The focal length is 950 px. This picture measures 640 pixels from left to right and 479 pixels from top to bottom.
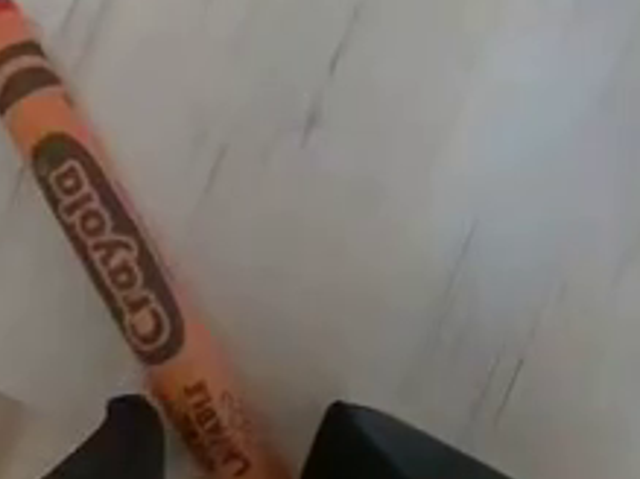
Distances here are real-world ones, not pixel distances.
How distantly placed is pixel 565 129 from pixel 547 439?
28 millimetres

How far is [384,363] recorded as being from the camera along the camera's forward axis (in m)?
0.09

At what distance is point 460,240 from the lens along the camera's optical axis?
0.09 metres

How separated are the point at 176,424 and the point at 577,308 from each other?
3.8 cm

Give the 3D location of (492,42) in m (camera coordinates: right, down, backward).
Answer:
(0.015, -0.018, -0.089)

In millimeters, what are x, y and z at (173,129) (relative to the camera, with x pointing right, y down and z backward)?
(-14, -10, -89)

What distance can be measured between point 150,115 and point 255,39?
0.01m

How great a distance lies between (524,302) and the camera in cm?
8.9

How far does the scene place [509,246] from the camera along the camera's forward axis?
0.291ft

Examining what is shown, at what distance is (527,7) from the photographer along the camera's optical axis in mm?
90

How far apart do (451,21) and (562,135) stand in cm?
1.4

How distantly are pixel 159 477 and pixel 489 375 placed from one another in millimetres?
31

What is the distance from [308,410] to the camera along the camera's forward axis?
8.9cm

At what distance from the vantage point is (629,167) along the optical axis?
0.293 ft

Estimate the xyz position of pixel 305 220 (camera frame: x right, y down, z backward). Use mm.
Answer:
(-2, -2, -88)

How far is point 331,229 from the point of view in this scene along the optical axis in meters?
0.09

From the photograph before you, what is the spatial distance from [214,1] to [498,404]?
0.04 m

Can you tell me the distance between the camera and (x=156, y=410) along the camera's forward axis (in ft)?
0.30
